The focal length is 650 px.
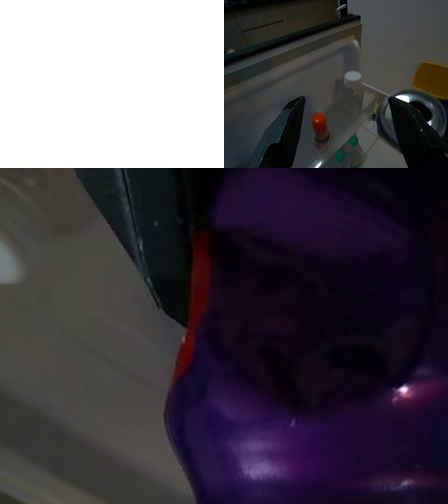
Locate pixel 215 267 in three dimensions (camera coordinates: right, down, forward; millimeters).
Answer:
(-1, -8, 76)

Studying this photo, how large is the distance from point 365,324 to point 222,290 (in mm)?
17

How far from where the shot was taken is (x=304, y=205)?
73 mm

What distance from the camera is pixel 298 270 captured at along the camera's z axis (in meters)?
0.07

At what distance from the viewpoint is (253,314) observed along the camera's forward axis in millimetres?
73

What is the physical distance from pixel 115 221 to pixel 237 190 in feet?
0.05

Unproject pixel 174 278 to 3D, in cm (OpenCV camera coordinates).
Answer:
(-0.6, -0.7, 8.5)

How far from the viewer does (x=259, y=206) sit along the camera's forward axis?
75mm

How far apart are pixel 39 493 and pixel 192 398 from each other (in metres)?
0.21

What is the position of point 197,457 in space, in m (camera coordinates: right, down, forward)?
(-0.003, 0.014, 0.076)

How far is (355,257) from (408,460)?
2.3cm

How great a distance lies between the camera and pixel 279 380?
70 millimetres

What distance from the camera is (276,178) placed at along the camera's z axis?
7.5 cm

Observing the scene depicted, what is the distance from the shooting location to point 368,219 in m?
0.07

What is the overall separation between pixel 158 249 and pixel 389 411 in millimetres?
35

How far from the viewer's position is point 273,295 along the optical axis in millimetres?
73

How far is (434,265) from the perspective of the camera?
69mm
